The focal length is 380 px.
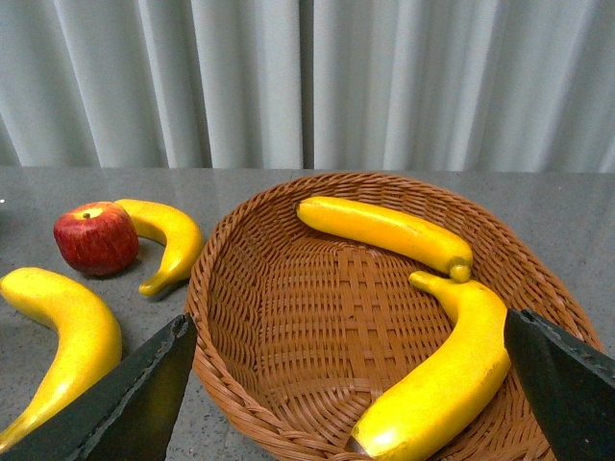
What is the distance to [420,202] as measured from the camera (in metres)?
0.41

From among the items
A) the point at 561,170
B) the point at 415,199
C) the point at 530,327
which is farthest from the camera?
the point at 561,170

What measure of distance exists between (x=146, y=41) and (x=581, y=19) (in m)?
0.60

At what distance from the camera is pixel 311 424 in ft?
0.76

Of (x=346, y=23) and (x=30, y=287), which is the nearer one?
(x=30, y=287)

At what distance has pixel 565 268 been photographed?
0.39m

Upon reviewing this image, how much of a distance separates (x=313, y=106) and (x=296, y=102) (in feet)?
0.10

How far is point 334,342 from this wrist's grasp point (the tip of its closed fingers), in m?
0.20

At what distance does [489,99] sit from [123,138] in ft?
1.95

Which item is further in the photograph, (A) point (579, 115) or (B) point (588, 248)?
(A) point (579, 115)

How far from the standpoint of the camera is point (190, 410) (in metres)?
0.25

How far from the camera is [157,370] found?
0.08 meters

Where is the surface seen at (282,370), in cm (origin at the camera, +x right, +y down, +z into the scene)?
(-1.8, 9.4, 26.6)

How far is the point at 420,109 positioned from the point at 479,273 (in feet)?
1.17

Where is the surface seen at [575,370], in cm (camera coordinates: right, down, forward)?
(5.4, 2.7, 7.7)

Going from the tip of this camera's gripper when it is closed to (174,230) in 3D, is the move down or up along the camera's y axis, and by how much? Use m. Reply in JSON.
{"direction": "up", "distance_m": 0.027}

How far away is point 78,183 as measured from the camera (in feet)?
1.91

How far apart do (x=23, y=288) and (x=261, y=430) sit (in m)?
0.26

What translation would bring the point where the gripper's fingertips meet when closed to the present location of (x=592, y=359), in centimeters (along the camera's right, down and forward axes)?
(5.0, 0.3, -2.4)

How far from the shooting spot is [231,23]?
1.798 feet

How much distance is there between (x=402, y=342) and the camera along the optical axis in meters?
0.29

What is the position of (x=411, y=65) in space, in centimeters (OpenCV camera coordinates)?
(15.1, -24.7, 55.5)

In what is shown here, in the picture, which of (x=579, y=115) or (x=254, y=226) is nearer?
(x=254, y=226)

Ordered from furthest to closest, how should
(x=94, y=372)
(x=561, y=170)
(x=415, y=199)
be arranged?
(x=561, y=170), (x=415, y=199), (x=94, y=372)

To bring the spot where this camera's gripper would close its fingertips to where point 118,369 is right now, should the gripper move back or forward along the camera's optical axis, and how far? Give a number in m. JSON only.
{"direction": "back", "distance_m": 0.025}

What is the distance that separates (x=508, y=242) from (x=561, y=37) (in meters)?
0.41

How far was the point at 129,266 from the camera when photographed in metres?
0.39
